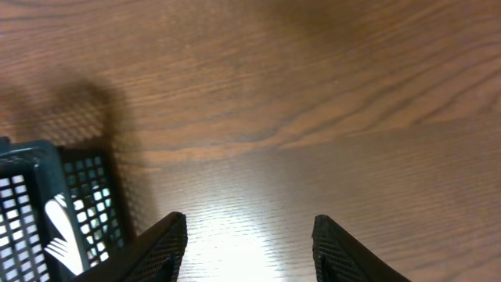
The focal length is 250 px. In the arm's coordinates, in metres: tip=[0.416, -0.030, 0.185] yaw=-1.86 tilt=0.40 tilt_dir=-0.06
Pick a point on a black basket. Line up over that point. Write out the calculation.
Black basket: at (45, 171)
Spot straight below the gripper: (265, 163)
Error right in the image ≈ -0.273 m
Error up in the image ≈ -0.015 m
Image right, in the arm's axes = (cos(yaw), sin(yaw)) = (cos(-1.86), sin(-1.86)) = (-0.285, -0.958)
Image up, in the arm's axes = (-sin(yaw), cos(yaw)) = (0.958, -0.285)
Move = error right · image right + error up · image up = -0.273 · (-0.285, -0.958) + (-0.015) · (0.958, -0.285) = (0.063, 0.266) m
New position = tip + move = (0.416, -0.030) + (0.063, 0.266) = (0.479, 0.236) m
Distance to move = √(0.063² + 0.266²) = 0.273 m
Lined up before moving (within 0.02 m)? 0.273 ≥ 0.02, so no
